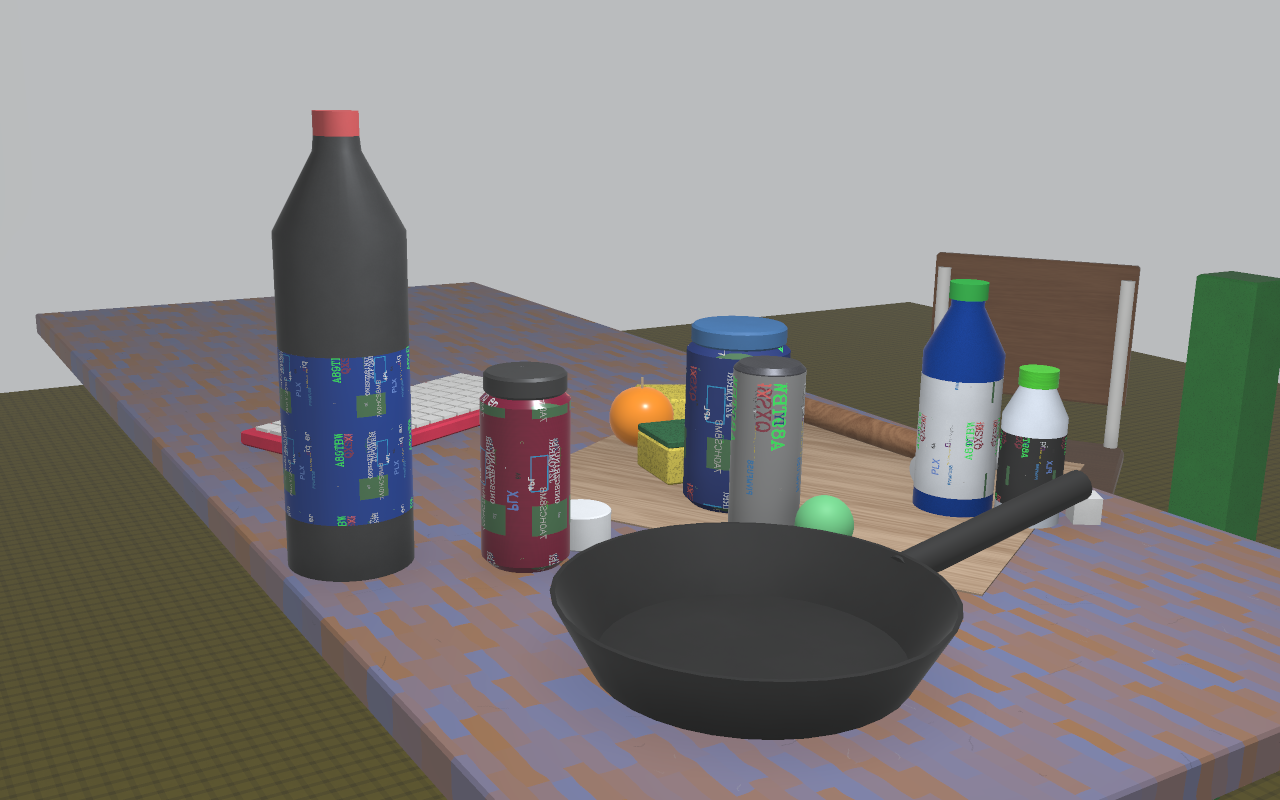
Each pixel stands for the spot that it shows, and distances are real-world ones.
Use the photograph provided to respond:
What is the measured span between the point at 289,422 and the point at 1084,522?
2.000 ft

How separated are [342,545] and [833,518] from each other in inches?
13.44

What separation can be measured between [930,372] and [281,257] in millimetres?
499

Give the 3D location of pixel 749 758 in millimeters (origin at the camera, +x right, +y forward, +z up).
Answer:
(56, 670, -183)

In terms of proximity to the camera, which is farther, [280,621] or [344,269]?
[280,621]

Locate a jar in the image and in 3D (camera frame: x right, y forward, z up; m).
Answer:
(525,466), at (-0.077, 0.886, -0.045)

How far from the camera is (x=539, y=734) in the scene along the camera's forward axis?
69.0 cm

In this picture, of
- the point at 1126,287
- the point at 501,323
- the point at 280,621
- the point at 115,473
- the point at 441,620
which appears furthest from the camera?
the point at 115,473

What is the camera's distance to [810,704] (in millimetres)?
670

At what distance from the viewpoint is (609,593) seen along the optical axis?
0.828 metres

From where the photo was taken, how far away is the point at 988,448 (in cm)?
103.1

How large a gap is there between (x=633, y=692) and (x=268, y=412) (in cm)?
73.5

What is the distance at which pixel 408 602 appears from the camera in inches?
33.74

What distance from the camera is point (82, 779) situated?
2301mm

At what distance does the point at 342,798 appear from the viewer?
7.402 feet

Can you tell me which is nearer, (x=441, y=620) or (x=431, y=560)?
(x=441, y=620)

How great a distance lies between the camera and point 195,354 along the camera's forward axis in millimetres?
1577

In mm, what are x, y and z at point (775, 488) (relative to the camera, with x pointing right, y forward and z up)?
(99, 953, -64)

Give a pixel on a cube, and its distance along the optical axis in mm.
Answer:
(1086, 511), 1029 mm
